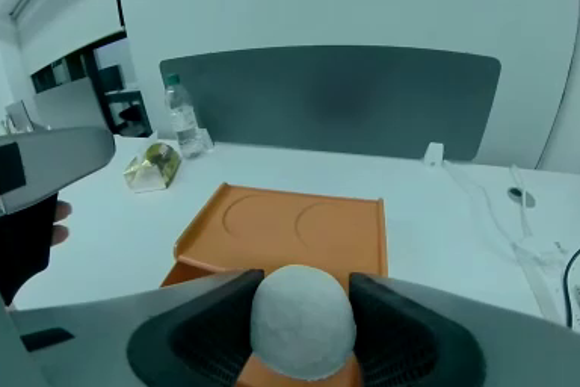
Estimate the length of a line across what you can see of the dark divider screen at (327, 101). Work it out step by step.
Actual span ≈ 25.1 cm
Edges: (324, 151), (332, 45)
Span in pixels = √((332 - 324)² + (151 - 45)²) = 106 px
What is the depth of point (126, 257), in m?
0.329
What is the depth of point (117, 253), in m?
0.335
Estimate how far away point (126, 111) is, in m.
2.617
